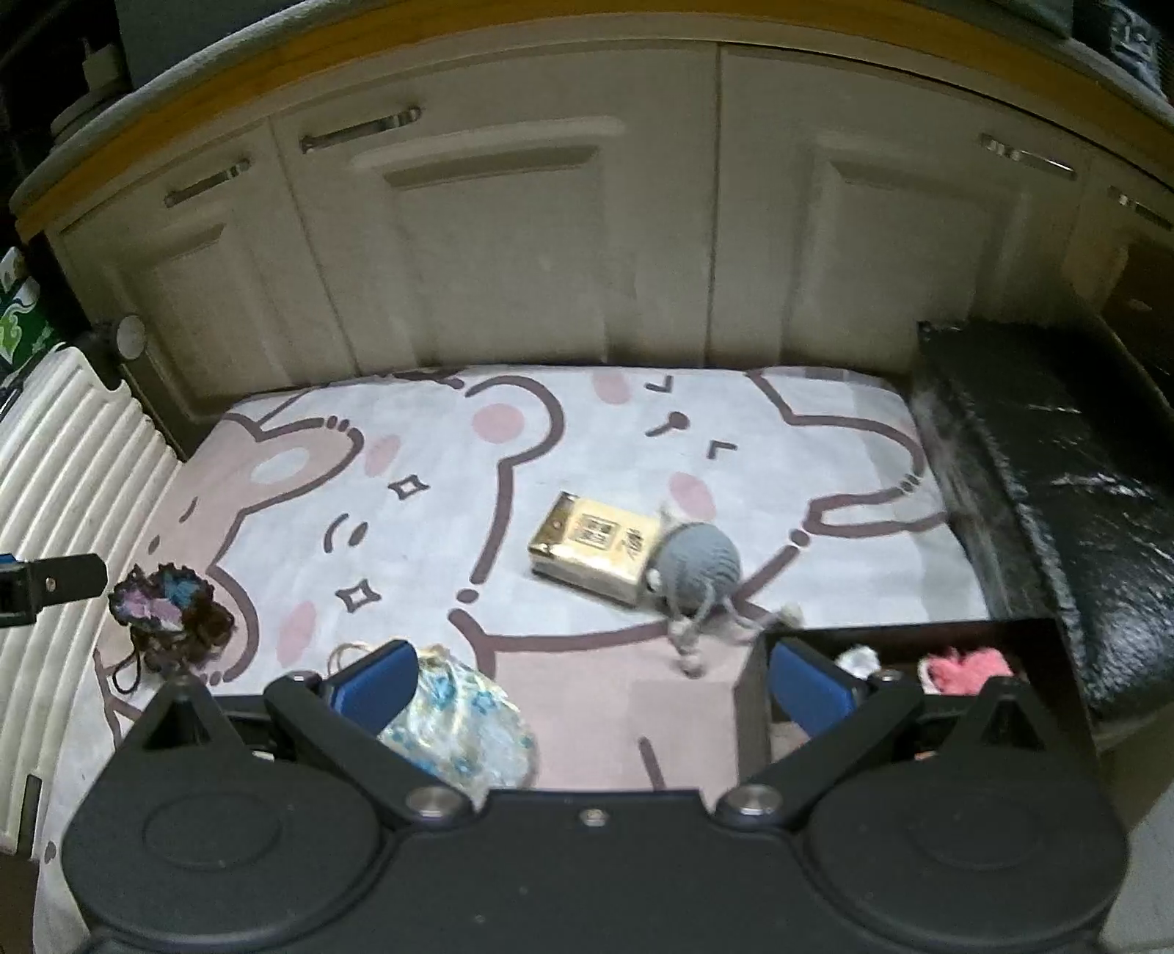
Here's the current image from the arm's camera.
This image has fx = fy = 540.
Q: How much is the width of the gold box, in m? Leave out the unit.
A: 0.070
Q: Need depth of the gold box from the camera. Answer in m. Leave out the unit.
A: 0.323
